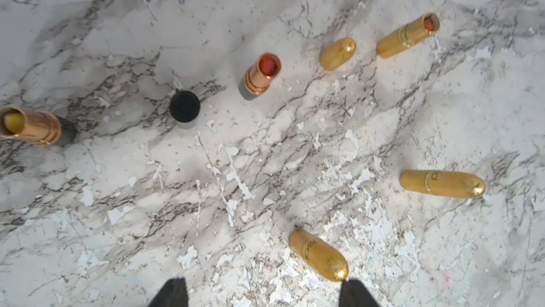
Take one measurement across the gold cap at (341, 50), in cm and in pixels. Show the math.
True size ≈ 3.5 cm
Edge pixels: (321, 65), (355, 41)
Apparent size = √((355 − 321)² + (65 − 41)²) = 42 px
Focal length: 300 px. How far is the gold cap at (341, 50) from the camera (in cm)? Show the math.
Depth = focal length × true size ÷ apparent size = 300 × 3.5 ÷ 42 = 25.0 cm
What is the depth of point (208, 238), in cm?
23.3
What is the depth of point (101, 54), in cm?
22.9
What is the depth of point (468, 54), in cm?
30.9
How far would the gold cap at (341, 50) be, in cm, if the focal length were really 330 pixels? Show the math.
Depth = focal length × true size ÷ apparent size = 330 × 3.5 ÷ 42 = 27.5 cm
